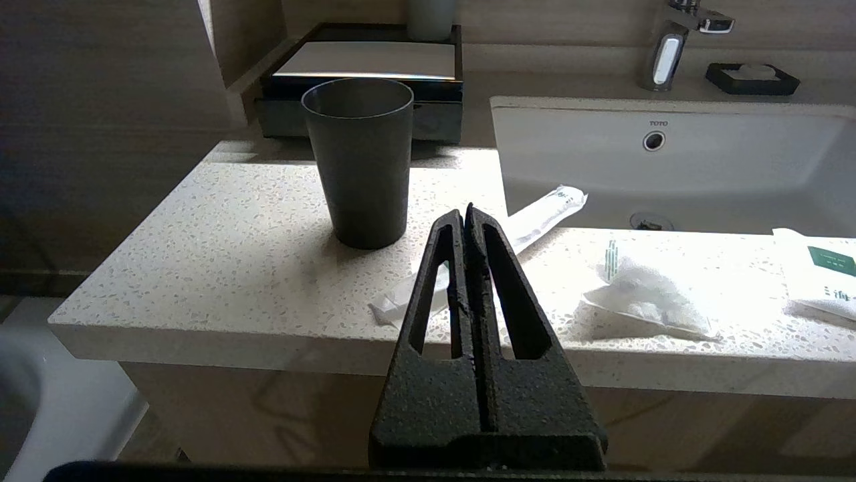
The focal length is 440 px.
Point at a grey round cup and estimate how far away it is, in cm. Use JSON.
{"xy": [376, 138], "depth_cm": 29.6}
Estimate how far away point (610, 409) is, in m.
0.314
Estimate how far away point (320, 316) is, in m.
0.289
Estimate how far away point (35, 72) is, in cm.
53.6
